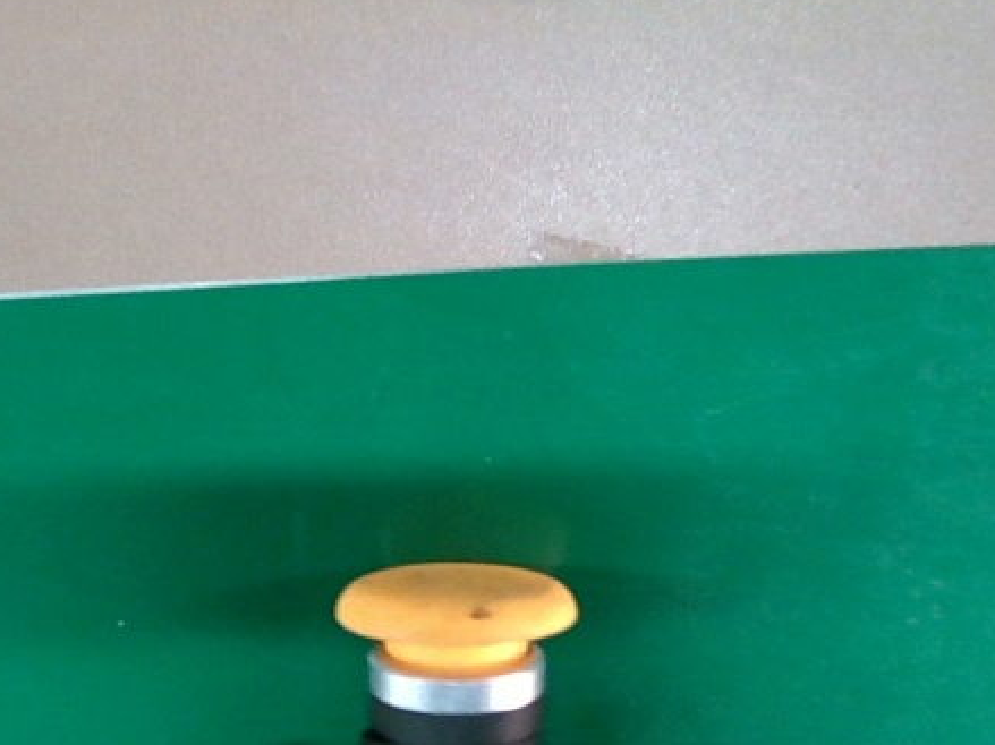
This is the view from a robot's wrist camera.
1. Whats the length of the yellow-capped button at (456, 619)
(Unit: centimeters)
Approximately 3.7 cm.
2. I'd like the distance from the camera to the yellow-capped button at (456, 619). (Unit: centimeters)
Approximately 13.0 cm.
